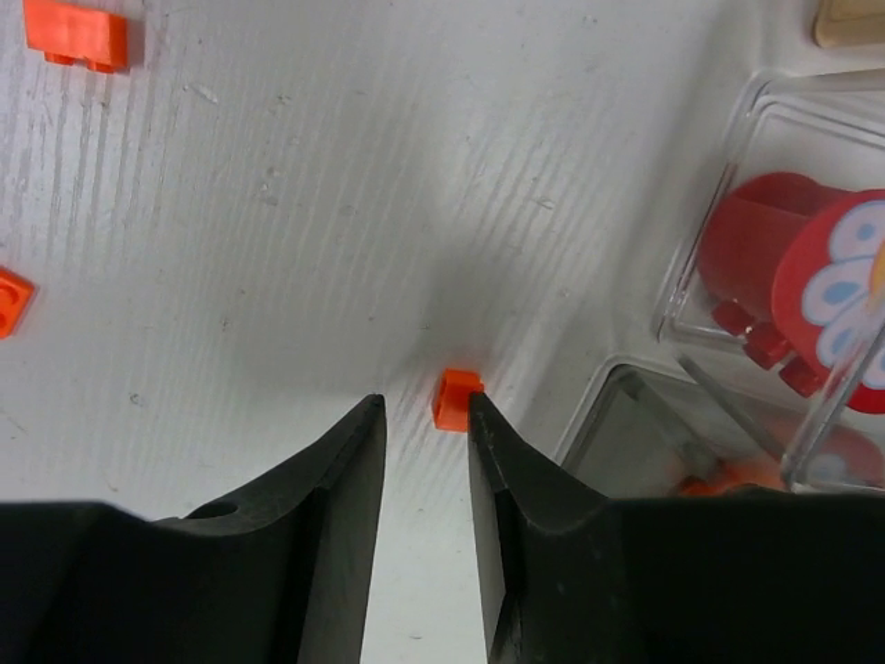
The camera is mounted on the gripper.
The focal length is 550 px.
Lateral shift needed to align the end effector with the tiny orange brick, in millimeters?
right: 9
